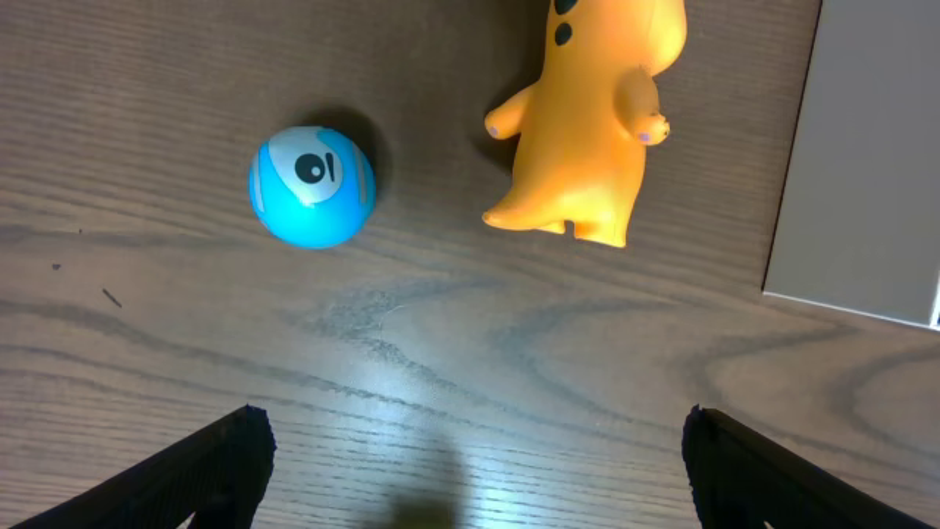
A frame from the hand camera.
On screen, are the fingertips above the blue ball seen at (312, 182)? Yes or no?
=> No
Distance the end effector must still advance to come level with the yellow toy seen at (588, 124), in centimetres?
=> 14.4 cm
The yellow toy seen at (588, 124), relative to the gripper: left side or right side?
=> Right
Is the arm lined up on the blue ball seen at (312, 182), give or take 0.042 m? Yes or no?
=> No
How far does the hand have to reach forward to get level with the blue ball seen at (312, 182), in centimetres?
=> 13.1 cm
